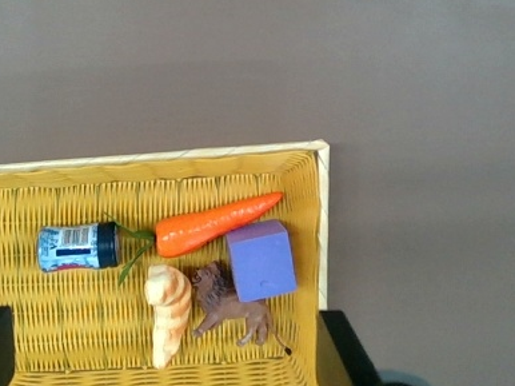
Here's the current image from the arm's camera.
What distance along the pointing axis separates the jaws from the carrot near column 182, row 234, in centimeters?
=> 36.3 cm
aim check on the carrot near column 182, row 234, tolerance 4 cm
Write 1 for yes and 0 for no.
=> 0
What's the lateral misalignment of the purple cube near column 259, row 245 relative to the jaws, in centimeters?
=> 6.8 cm to the right
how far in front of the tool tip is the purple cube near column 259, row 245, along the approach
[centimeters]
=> 34.0 cm
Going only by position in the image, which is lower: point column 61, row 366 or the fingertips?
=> point column 61, row 366
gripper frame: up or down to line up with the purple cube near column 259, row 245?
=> down
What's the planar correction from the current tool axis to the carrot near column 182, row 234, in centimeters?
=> 0.9 cm to the left, then 8.8 cm down
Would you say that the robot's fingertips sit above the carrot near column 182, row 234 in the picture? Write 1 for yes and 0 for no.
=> 0
